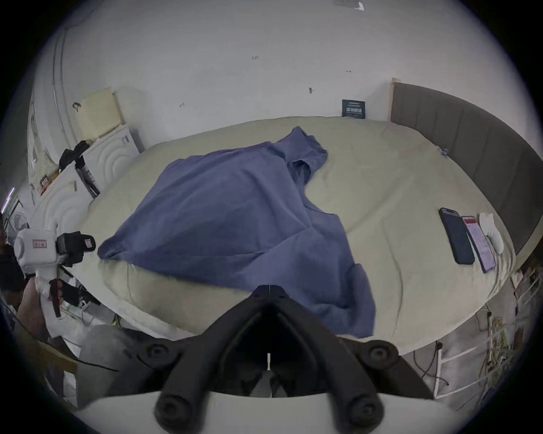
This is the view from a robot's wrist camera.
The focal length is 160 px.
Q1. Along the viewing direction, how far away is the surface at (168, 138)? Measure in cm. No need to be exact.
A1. 115 cm

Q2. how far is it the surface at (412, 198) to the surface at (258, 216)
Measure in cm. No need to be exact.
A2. 35 cm

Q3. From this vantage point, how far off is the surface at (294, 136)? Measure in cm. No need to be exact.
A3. 48 cm

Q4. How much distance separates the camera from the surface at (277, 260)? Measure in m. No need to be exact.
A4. 0.22 m

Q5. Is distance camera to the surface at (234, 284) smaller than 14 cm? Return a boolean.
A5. false

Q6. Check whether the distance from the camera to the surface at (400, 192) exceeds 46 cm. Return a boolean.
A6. false

